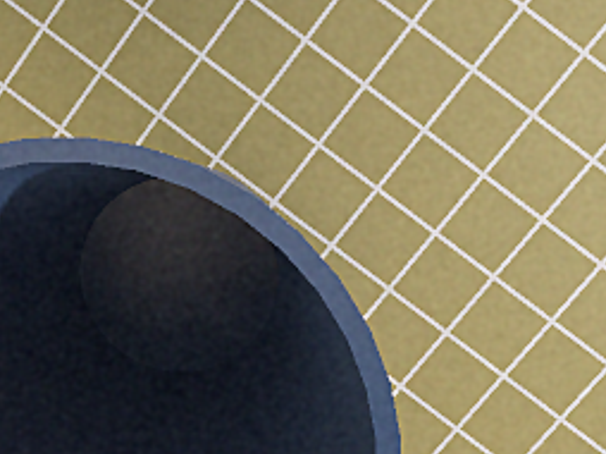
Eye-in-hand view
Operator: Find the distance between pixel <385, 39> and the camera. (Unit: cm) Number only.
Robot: 19
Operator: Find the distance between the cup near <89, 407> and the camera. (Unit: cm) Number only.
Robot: 17
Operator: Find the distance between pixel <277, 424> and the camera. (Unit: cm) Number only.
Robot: 15
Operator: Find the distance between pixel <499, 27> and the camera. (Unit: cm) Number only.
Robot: 19
